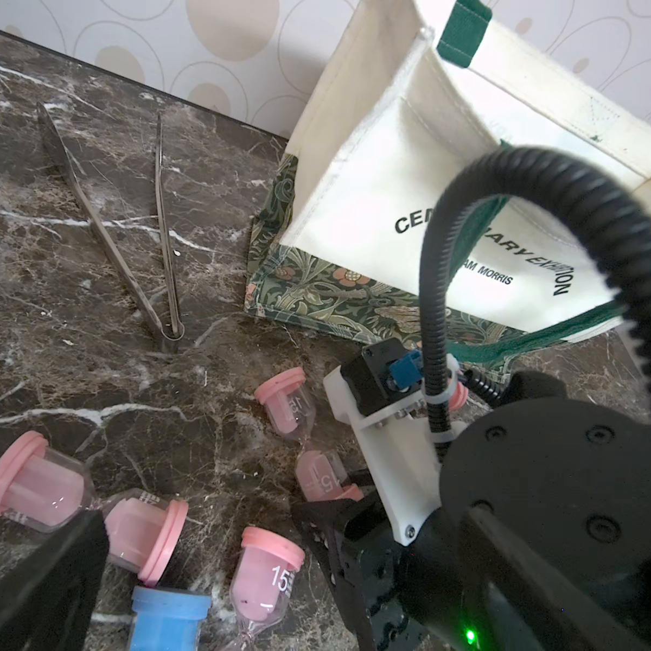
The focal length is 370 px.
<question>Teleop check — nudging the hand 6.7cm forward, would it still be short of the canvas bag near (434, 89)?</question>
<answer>yes</answer>
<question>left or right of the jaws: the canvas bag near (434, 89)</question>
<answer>right</answer>
